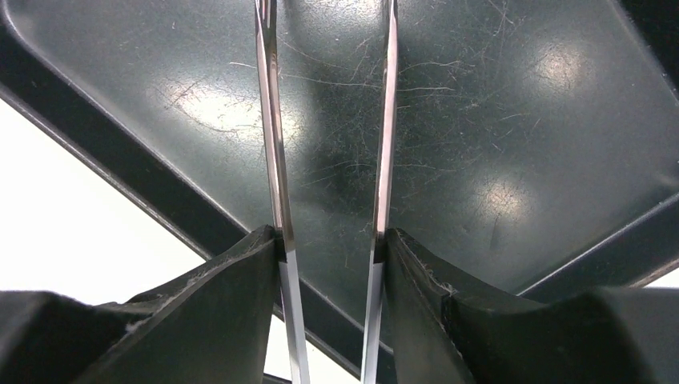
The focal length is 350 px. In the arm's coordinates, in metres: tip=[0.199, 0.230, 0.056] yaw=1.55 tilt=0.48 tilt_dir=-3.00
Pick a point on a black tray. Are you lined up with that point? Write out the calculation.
Black tray: pixel (536, 171)
Going straight down, the gripper lands at: (338, 189)
Error right in the picture ≈ 0.106 m
Error up in the picture ≈ 0.013 m
Picture right, in the arm's axes = (cos(yaw), sin(yaw)) = (cos(1.55), sin(1.55)) = (0.021, 1.000)
Picture up, in the arm's axes = (-sin(yaw), cos(yaw)) = (-1.000, 0.021)
Move = error right × picture right + error up × picture up = 0.106 × (0.021, 1.000) + 0.013 × (-1.000, 0.021) = (-0.011, 0.106) m
New position = tip + move = (0.199, 0.230) + (-0.011, 0.106) = (0.188, 0.336) m
Length of the move = √((-0.011)² + 0.106²) = 0.107 m
Lined up (within 0.02 m)? 0.107 ≥ 0.02, so no
